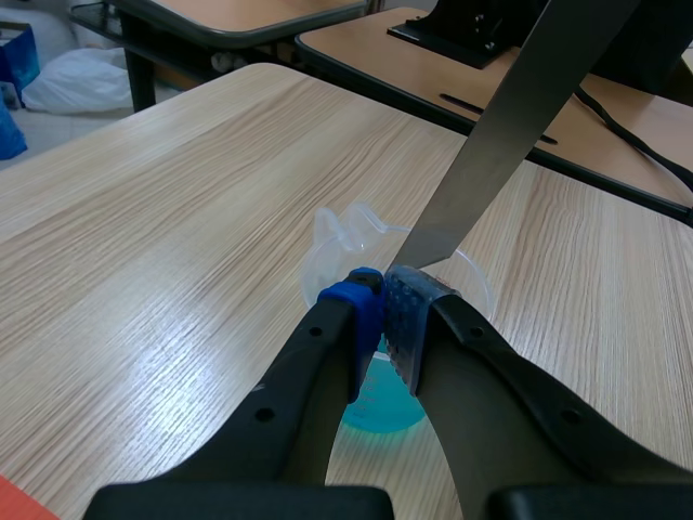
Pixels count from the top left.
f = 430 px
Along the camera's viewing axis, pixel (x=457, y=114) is 577 mm out.
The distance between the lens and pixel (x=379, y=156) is 464 mm.
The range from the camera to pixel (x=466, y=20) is 753 mm.
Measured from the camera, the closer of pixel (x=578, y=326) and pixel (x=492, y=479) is pixel (x=492, y=479).
